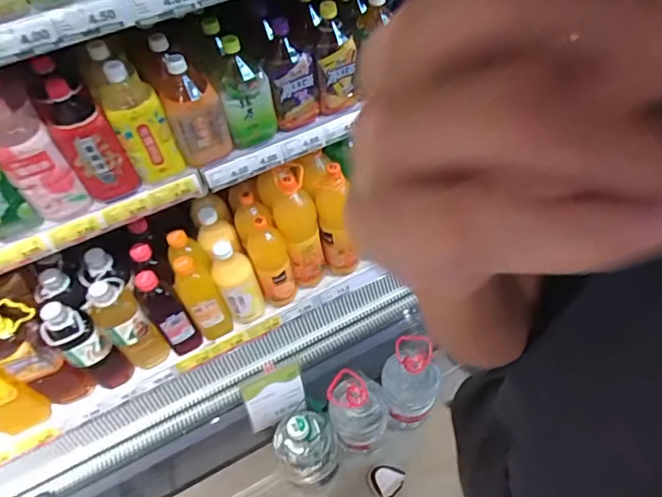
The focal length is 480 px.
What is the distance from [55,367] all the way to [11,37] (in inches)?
24.22

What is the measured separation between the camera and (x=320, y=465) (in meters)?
1.121

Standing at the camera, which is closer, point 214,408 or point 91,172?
point 91,172

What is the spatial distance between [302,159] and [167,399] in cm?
64.9

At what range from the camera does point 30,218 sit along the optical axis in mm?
834

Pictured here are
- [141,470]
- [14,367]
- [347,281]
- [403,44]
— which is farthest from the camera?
[347,281]

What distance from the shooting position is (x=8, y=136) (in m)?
0.737

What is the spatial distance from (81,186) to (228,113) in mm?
282

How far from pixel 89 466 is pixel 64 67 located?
785mm

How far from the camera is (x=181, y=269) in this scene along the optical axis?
3.352ft

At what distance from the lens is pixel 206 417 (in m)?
1.112

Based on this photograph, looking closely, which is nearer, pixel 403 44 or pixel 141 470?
pixel 403 44

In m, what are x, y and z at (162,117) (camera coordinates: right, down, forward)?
(-0.282, -0.215, 0.847)

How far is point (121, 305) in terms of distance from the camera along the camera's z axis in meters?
1.033

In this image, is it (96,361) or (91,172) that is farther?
(96,361)

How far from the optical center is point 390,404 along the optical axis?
128.0 cm

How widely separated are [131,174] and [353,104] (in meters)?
0.459

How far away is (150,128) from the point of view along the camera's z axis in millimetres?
845

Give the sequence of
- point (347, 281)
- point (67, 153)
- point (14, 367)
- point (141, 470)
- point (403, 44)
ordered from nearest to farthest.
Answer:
point (403, 44) < point (67, 153) < point (14, 367) < point (141, 470) < point (347, 281)

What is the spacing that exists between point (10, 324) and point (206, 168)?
461mm

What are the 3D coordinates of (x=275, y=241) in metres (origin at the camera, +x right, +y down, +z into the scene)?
(-0.125, -0.011, 1.099)

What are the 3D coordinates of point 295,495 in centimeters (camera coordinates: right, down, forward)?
(-10.1, 69.4, 129.1)

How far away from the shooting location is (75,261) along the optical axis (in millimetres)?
1070
